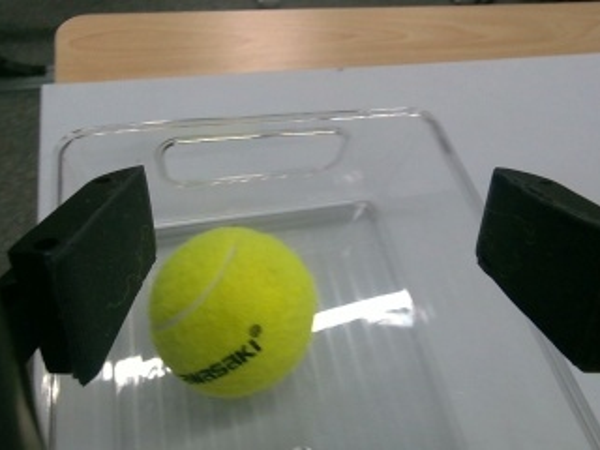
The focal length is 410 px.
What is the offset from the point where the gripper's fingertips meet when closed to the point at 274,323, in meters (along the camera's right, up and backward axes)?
(-0.010, -0.037, -0.024)

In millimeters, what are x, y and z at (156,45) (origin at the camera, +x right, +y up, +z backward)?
(-114, 143, -320)

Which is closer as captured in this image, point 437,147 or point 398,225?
point 437,147

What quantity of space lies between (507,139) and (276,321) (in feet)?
0.805

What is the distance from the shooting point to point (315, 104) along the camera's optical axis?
0.933ft

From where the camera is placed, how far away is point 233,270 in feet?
0.429

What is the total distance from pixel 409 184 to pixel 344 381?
13.0 cm

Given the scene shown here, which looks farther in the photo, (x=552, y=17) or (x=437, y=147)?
(x=552, y=17)

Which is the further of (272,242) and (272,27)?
(272,27)

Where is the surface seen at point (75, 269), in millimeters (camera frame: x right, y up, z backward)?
(-38, -8, -68)

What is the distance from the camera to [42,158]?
0.229m

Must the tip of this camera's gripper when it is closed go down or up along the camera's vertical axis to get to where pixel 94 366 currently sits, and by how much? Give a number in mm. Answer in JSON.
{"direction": "down", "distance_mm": 31}

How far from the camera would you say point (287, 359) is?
138 millimetres

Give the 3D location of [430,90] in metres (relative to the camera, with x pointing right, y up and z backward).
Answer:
(0.099, 0.102, -0.310)

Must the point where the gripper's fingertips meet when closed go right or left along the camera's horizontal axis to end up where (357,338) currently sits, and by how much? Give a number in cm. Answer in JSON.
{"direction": "right", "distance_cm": 2.6}

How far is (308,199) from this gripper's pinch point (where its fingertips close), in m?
0.131

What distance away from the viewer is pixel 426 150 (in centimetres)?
18.5

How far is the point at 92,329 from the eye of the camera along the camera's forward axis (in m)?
0.074

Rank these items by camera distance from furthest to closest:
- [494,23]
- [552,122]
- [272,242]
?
[494,23] → [552,122] → [272,242]

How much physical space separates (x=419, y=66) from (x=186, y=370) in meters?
0.290

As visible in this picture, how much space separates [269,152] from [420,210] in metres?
0.100

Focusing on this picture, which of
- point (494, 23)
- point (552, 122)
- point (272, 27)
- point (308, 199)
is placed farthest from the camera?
point (494, 23)

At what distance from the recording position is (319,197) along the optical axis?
24.1 cm

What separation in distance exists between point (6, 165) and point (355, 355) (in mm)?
1095

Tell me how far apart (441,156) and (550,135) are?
0.605 feet

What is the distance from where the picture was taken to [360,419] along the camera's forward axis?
18.4 centimetres

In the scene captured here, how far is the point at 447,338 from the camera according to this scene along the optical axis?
0.694 ft
